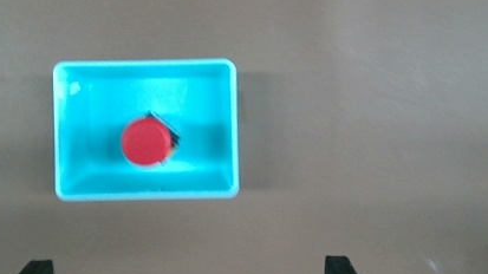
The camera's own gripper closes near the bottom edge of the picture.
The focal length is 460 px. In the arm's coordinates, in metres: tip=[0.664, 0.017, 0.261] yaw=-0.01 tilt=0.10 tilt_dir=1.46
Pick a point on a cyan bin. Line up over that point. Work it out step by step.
Cyan bin: pixel (229, 128)
Where the gripper would land: (208, 165)
Gap right in the image: about 0.019 m
Gap up in the image: about 0.038 m
Image right, in the arm's axes = (cos(yaw), sin(yaw)) = (cos(-0.01), sin(-0.01)) = (1.000, -0.010)
Image up, in the arm's axes = (-sin(yaw), cos(yaw)) = (0.010, 1.000)
Move = gap right * image right + gap up * image up = 0.019 * (1.000, -0.010) + 0.038 * (0.010, 1.000) = (0.019, 0.038) m
Goal = tip + move = (0.664, 0.017) + (0.019, 0.038) = (0.683, 0.055) m
Length of the move = sqrt(0.019^2 + 0.038^2) = 0.042 m
Lined up before moving (within 0.02 m)? 0.042 >= 0.02, so no
